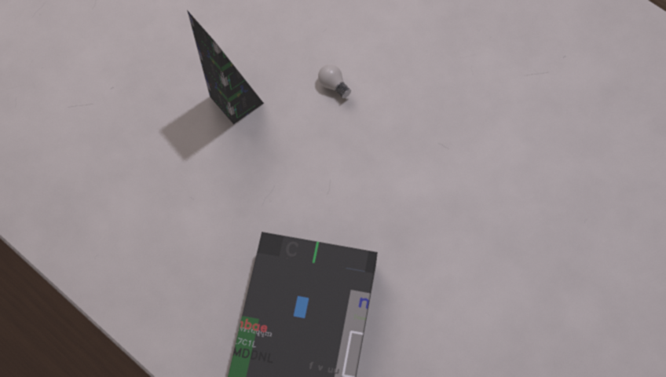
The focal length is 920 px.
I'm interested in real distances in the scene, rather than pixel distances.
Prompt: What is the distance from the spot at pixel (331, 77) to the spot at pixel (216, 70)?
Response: 12.9 centimetres

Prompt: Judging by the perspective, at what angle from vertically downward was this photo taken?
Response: 23°

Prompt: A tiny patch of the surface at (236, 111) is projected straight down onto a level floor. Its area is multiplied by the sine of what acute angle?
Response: 0°

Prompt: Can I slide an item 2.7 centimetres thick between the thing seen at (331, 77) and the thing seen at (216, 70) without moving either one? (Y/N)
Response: Y

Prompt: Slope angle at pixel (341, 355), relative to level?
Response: 0°

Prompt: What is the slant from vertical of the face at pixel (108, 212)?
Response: 90°

